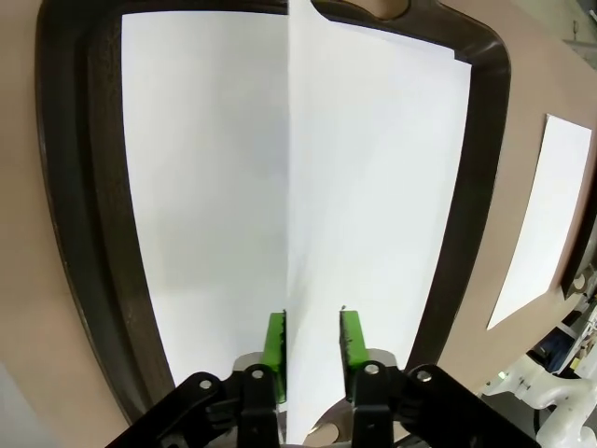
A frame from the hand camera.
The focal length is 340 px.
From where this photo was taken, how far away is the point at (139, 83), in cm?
13.3cm from the camera.
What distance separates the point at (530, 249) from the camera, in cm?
About 39.4cm.
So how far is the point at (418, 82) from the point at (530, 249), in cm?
Roughly 33.1cm.
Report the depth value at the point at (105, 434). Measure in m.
0.206m from the camera.
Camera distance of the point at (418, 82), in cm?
About 19.8cm.
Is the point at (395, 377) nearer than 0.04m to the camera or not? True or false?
False
